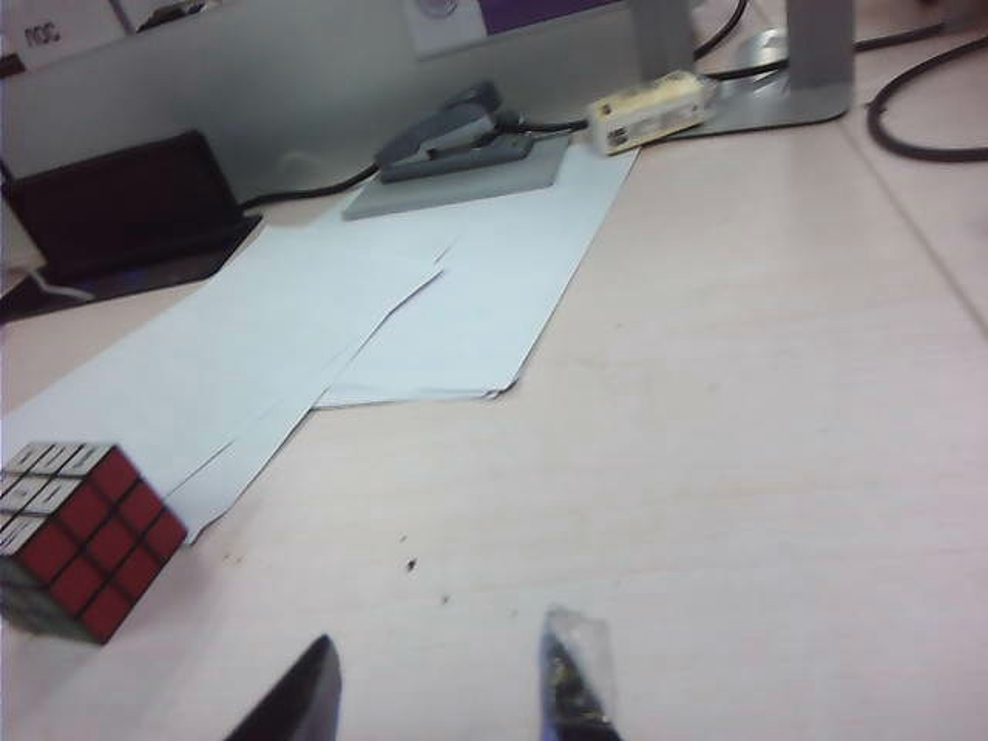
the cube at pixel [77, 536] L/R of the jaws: left
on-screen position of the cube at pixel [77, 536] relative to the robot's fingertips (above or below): above
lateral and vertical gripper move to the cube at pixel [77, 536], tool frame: 15.9 cm left, 11.7 cm down
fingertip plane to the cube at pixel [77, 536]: 13.4 cm
